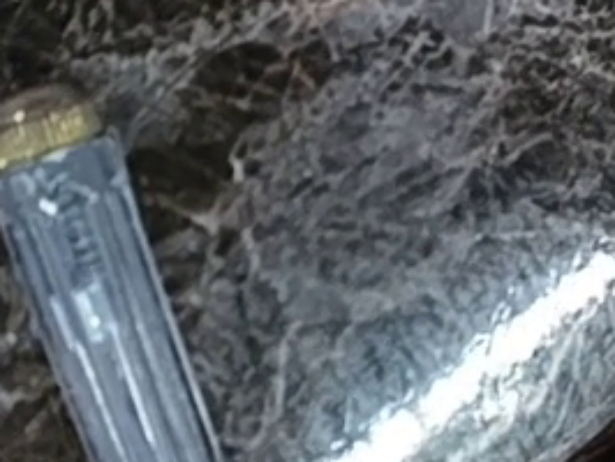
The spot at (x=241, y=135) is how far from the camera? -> In camera coordinates, the spot at (x=241, y=135) has a depth of 93 mm.
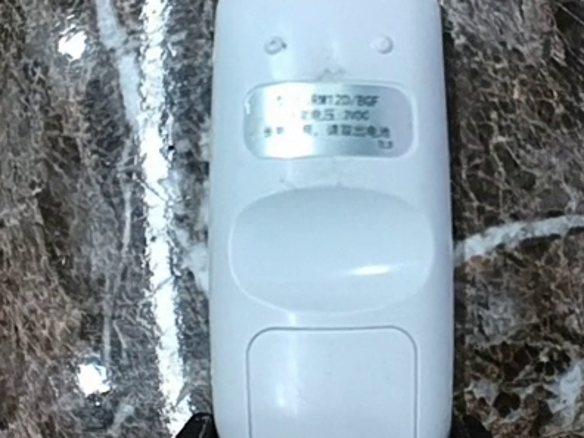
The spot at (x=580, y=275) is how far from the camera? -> In camera coordinates, the spot at (x=580, y=275) has a depth of 96 mm.
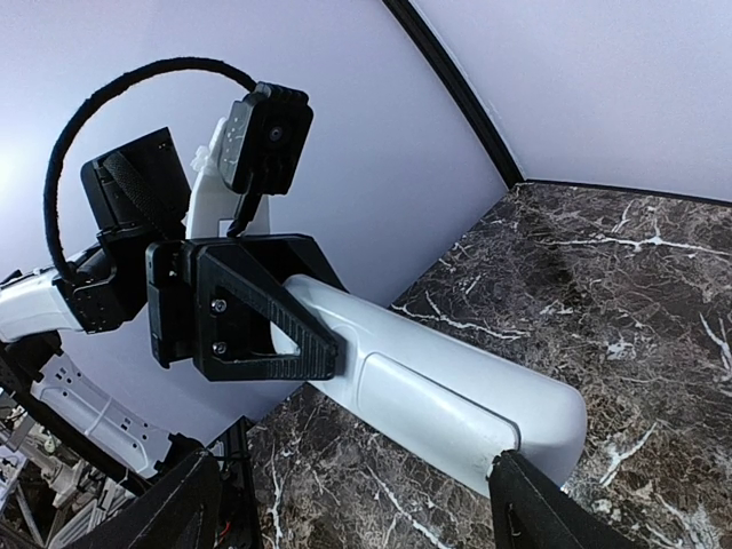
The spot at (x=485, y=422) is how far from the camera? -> In camera coordinates, the spot at (x=485, y=422) has a depth of 100 mm.
